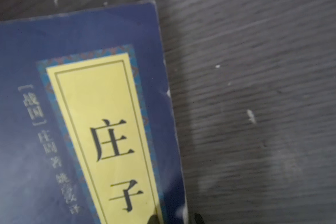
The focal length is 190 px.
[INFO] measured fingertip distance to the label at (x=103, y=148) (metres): 0.049
